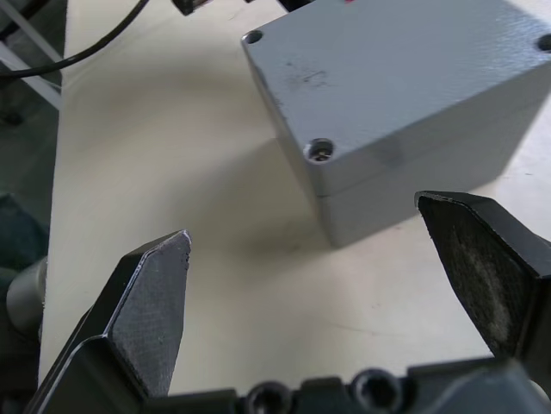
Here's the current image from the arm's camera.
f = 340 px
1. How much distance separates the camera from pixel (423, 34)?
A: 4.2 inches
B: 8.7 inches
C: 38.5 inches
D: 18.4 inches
A: 4.2 inches
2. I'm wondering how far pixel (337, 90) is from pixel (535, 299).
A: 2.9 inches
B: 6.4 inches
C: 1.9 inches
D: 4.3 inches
A: 2.9 inches
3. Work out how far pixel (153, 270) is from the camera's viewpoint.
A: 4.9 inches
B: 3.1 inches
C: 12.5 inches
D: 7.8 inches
B: 3.1 inches
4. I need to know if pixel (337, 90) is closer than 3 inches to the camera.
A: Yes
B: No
B: No
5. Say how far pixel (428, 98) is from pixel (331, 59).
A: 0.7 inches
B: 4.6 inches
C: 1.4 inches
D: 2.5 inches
C: 1.4 inches
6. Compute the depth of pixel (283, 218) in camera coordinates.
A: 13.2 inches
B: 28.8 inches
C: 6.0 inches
C: 6.0 inches
